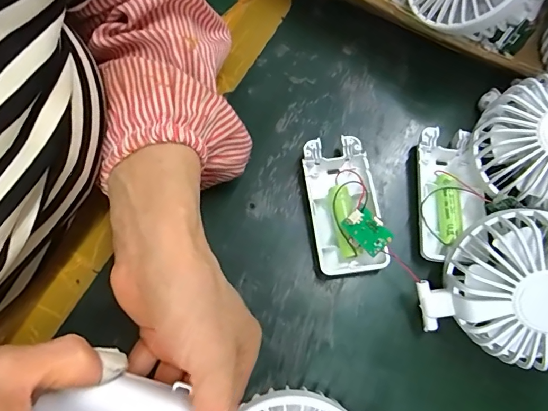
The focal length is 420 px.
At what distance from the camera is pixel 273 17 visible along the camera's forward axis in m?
0.339

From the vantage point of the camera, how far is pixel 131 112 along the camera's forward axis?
23.0 centimetres

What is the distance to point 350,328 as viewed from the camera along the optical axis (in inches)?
10.38

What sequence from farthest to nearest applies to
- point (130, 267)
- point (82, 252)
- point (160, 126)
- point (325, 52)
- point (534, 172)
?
1. point (325, 52)
2. point (82, 252)
3. point (534, 172)
4. point (160, 126)
5. point (130, 267)

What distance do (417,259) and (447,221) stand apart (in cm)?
3.2

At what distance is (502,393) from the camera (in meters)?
0.260

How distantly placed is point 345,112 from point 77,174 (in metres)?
0.190

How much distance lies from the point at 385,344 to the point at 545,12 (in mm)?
308

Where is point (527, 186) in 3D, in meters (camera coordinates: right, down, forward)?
(0.154, -0.012, 0.254)

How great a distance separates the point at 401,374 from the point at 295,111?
0.637 ft

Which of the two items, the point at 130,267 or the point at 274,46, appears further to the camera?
the point at 274,46

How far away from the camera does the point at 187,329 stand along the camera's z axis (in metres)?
0.183

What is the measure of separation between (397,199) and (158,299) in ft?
0.601

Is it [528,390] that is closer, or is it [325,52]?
[528,390]

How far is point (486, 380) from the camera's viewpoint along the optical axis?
262 mm

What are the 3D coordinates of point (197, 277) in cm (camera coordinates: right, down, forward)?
(-3.5, 3.3, 19.1)

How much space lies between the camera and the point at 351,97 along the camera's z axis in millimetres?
318

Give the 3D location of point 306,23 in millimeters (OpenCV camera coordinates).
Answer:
(27, -149, 339)

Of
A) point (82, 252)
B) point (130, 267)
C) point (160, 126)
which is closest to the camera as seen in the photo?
point (130, 267)

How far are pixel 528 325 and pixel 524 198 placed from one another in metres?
0.079

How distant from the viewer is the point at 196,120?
23.5 cm

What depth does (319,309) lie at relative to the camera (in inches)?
10.52

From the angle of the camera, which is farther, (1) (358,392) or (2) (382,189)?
(2) (382,189)
